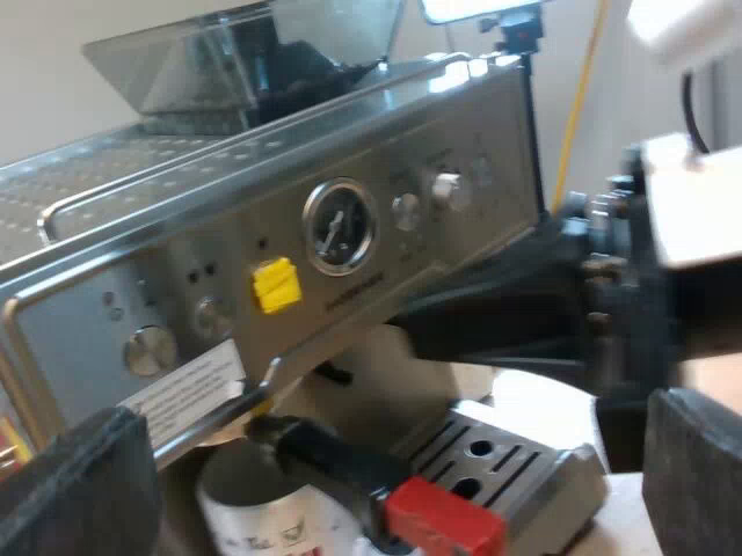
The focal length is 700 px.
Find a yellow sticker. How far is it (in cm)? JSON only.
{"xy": [275, 285], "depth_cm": 30.0}
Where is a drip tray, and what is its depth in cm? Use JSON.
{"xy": [509, 458], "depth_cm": 50.0}
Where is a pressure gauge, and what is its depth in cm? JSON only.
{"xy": [339, 226], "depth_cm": 32.4}
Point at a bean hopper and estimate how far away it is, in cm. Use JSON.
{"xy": [248, 52], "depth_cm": 34.6}
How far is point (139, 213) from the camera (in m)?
0.259
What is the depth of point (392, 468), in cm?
29.1
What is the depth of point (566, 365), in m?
0.251
